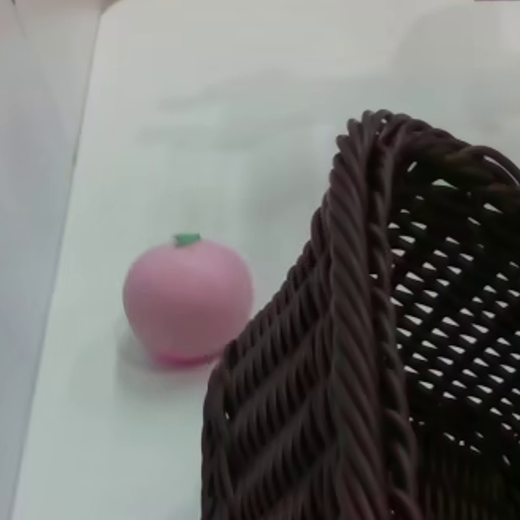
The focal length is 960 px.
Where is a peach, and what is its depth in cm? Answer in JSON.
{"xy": [186, 303], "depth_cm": 45.6}
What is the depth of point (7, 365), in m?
0.476
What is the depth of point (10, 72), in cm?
53.5
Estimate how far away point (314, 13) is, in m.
0.680
